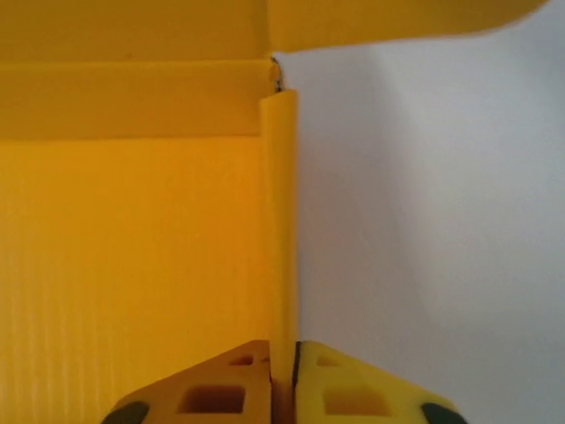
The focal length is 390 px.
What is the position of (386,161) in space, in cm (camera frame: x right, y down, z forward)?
(3.0, -1.4, 11.1)

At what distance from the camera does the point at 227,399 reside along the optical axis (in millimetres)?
72

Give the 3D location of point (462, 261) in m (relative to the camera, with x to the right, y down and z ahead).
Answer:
(0.051, 0.014, 0.109)

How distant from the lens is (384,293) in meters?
0.11

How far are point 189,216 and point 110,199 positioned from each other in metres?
0.03

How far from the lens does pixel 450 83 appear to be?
10.9 cm

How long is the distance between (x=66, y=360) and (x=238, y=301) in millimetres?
57

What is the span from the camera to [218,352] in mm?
116

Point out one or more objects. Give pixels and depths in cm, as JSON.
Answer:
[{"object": "paper box", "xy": [114, 239], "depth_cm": 11.9}]

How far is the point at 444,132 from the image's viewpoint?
109 mm

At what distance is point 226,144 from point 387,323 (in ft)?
0.23

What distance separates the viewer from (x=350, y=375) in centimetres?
7.3

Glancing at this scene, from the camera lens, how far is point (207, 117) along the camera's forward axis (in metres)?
0.12

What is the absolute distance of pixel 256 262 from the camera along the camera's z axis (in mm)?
116
